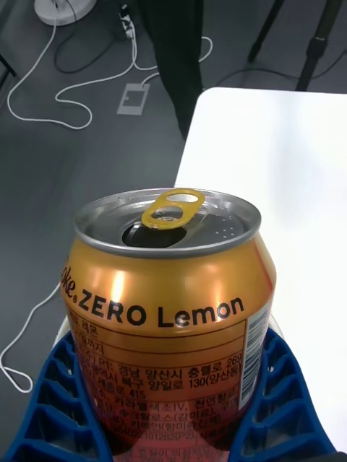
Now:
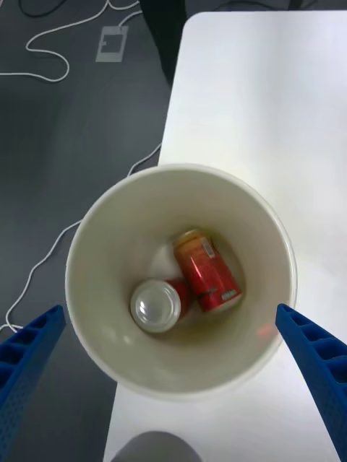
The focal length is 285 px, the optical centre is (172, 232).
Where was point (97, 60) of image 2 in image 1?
[118, 112]
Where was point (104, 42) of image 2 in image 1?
[126, 97]
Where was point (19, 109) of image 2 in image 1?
[42, 152]
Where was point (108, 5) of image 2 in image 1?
[134, 65]
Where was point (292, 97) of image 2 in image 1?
[297, 171]
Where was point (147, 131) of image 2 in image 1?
[160, 180]
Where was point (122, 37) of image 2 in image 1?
[144, 93]
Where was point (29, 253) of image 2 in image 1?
[32, 291]
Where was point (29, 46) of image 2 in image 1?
[58, 97]
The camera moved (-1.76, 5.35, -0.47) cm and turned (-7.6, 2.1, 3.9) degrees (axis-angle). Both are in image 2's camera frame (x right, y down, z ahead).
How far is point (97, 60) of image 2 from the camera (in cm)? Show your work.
Same point in image 1: (118, 112)
Lens distortion: small
With the camera's turn undone = (118, 112) rotated by (7.6, -2.1, -3.9) degrees = (93, 68)
Shift in y = 68 - 60 = 8 px, too small to triangulate
Estimated depth ≈ 153.8 cm
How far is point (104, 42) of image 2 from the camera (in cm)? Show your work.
Same point in image 1: (126, 97)
Lens distortion: small
With the camera's turn undone = (126, 97) rotated by (7.6, -2.1, -3.9) degrees = (100, 50)
Shift in y = 50 - 42 = 8 px, too small to triangulate
Estimated depth ≈ 154.8 cm
